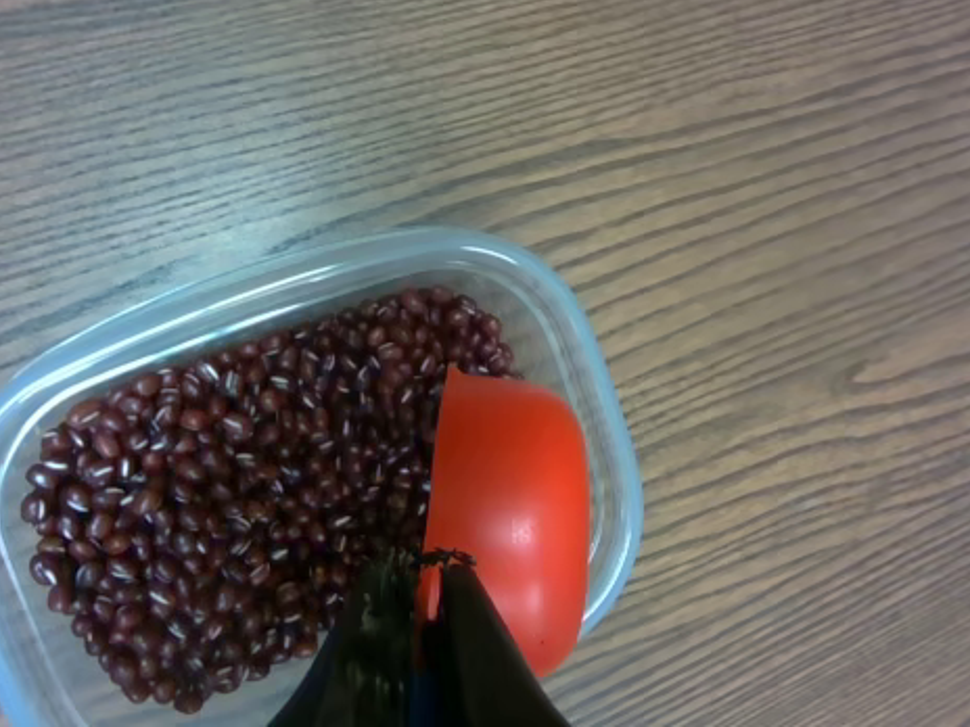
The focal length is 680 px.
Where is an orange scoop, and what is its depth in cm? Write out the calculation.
Pixel: (511, 498)
Edge pixels: (429, 515), (587, 532)
Size in pixels = √((587 - 429)² + (532 - 515)²) = 159 px
Physical size ≈ 3.0 cm
Depth = focal length · physical size / size in pixels = 680 · 3.0 / 159 = 12.8 cm
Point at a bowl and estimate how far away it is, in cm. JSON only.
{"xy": [55, 688], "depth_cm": 15.1}
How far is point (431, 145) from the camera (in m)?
0.241
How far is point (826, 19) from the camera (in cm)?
27.9
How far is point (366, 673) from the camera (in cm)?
6.3
